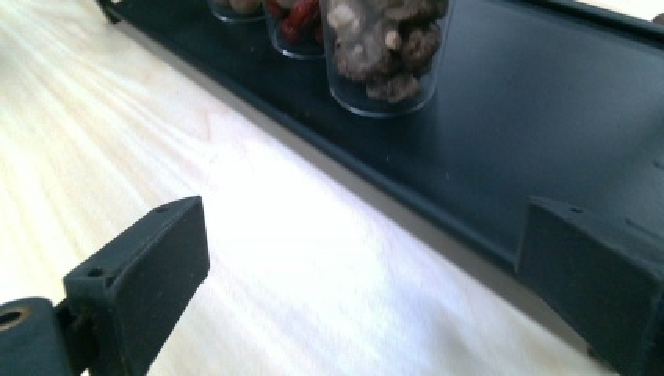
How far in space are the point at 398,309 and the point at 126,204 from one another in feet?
0.482

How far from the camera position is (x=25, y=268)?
0.161 metres

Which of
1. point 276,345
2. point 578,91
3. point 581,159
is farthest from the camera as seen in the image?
point 578,91

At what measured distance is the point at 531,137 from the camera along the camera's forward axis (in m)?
0.174

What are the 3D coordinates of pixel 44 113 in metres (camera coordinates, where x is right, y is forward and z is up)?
(-0.193, 0.227, 0.050)

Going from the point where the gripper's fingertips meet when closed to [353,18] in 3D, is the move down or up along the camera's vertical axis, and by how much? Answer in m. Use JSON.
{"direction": "up", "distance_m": 0.082}

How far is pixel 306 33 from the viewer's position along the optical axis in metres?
0.214

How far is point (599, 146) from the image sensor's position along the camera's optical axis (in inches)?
6.60

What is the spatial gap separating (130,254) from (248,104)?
5.99 inches

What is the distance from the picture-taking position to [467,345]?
13.0 cm

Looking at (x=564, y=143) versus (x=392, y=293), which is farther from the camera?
(x=564, y=143)

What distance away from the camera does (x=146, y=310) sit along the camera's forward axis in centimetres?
6.7

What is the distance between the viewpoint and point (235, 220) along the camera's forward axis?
0.168 m

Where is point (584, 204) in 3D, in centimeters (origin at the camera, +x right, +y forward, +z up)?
(11.2, 15.0, -0.7)

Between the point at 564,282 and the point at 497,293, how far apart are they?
0.066 m

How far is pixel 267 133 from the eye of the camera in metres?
0.200

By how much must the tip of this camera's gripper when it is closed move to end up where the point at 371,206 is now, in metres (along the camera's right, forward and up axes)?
(0.011, 0.055, -0.003)

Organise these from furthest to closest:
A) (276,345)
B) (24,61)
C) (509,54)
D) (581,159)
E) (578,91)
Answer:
1. (24,61)
2. (509,54)
3. (578,91)
4. (581,159)
5. (276,345)

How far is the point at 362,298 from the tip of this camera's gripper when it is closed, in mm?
51

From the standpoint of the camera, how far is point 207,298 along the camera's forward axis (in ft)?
0.482

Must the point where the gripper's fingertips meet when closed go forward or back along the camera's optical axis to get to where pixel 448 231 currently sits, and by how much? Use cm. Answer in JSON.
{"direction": "forward", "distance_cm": 3.4}

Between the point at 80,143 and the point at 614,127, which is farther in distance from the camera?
the point at 80,143

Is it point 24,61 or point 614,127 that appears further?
point 24,61

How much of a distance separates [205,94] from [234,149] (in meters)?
0.057

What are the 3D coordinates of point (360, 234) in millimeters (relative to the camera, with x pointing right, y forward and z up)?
(14, 160, -22)

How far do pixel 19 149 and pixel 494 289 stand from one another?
278 millimetres

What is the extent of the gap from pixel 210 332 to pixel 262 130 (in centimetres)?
11.3
